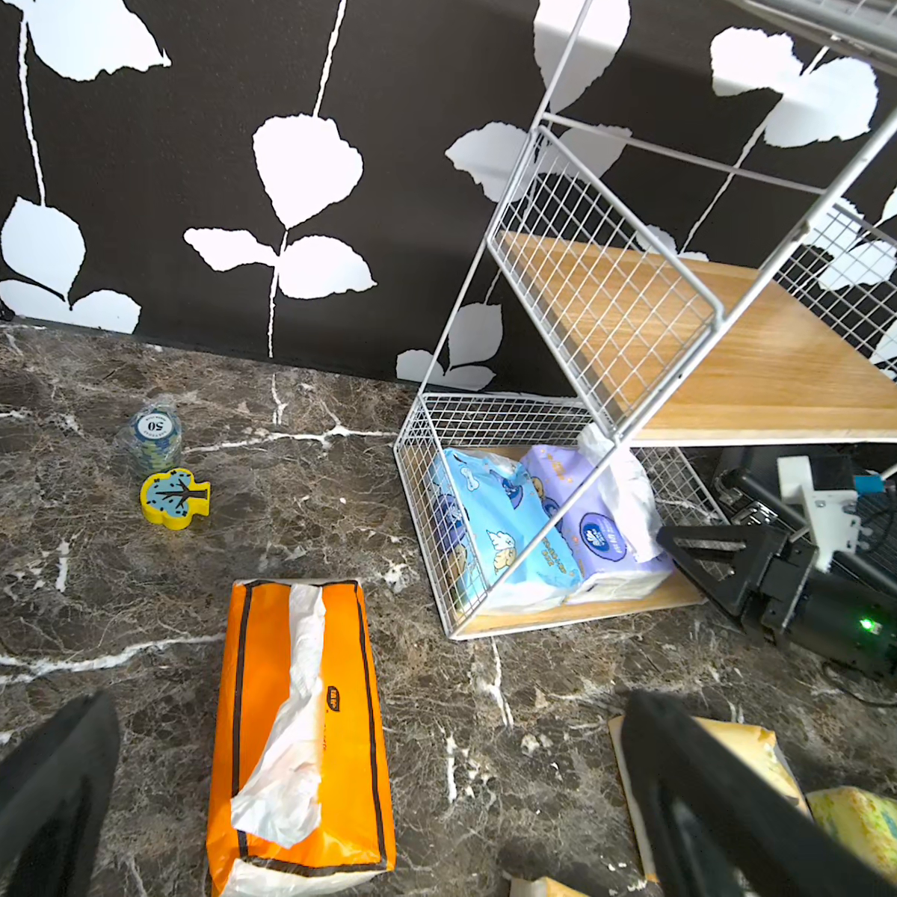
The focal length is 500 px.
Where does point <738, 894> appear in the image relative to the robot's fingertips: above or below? In the image, point <738, 894> is below the robot's fingertips.
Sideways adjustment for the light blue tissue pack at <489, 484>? It's 4 in right.
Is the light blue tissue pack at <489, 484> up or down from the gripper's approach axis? It's down in the gripper's frame.
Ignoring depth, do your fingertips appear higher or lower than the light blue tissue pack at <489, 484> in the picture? In the picture, the fingertips appear lower than the light blue tissue pack at <489, 484>.
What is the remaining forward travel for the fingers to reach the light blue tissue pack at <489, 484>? 13 in ahead.
